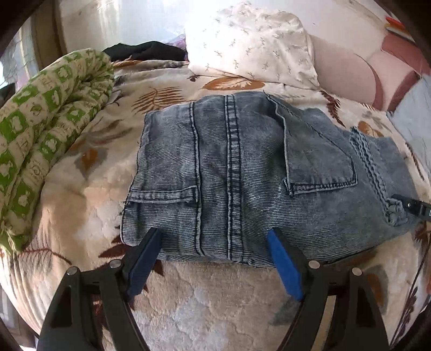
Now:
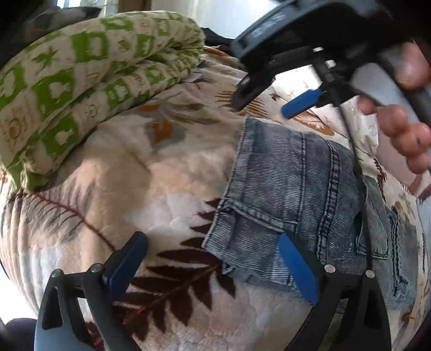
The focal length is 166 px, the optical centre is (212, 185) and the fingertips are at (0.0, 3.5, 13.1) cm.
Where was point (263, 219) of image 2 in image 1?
[158, 197]
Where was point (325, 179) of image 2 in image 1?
[222, 133]
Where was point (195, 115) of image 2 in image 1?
[113, 133]
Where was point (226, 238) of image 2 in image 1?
[133, 231]
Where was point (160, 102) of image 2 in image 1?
[86, 135]
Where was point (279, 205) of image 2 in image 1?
[178, 178]
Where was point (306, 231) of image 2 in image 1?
[210, 190]
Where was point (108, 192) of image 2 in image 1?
[58, 224]
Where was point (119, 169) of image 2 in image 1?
[63, 204]
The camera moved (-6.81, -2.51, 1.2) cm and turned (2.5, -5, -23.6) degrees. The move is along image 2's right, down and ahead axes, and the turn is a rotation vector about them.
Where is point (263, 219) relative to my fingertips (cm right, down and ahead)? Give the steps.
In image 1: (158, 197)
Lens distortion: small
Without the rotation = (158, 197) rotated by (-2.5, 5, 23.6) degrees = (171, 184)
Disparity in x = 171 − 263 = -92 px
Pixels from centre = 171 − 212 = -41 px
Depth = (focal length × move right − pixels from centre × move ahead) ÷ disparity = (166 × (-6.81) − (-41) × 1.2) ÷ (-92) = (-1130.46 − (-49.2)) ÷ (-92) = -1081.26 ÷ (-92) = 11.8 cm
Right of the camera = (x − centre x) × depth ÷ focal length = (263 − 212) × 11.8 ÷ 166 = 3.6 cm
Down from the camera = (y − centre y) × depth ÷ focal length = (219 − 185) × 11.8 ÷ 166 = 2.4 cm
From the fingertips = (right, down, depth) − fingertips = (3.6, 2.4, 11.8) − (0.0, 3.5, 13.1) = (3.6, -1.1, -1.3) cm
Would closing now pinch that exact spot? maybe
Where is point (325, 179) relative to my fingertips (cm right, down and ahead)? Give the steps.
In image 1: (222, 133)
Lens distortion: too large to triangulate
Estimated depth ≈ 12.6 cm
Right of the camera ≈ 10.3 cm
Down from the camera ≈ -0.6 cm
From the fingertips = (right, down, depth) − fingertips = (10.3, -0.6, 12.6) − (0.0, 3.5, 13.1) = (10.3, -4.1, -0.5) cm
Would closing now pinch that exact spot? no
